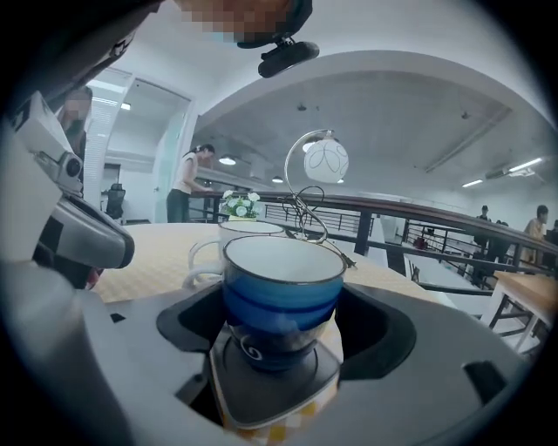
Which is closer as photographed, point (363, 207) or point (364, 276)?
point (364, 276)

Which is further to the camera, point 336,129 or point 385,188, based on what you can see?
point 385,188

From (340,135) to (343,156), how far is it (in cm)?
373.7

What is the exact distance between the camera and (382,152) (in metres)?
3.224

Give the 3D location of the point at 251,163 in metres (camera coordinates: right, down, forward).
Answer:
(-1.002, -2.075, 4.509)

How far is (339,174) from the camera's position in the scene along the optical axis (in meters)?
0.330

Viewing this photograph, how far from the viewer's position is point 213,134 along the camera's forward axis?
3418mm

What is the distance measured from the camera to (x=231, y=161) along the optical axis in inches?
143.56

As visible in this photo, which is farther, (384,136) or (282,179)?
(282,179)

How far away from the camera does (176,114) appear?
4.139 ft

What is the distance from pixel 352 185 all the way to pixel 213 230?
5.277 m

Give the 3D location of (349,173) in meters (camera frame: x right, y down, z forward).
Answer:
(2.573, -1.709, 4.348)

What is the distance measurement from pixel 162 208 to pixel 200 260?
72.54 inches

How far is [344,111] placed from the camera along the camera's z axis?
6.921 feet

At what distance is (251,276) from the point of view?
5.1 cm

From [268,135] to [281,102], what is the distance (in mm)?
1337

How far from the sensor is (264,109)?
2.385 m
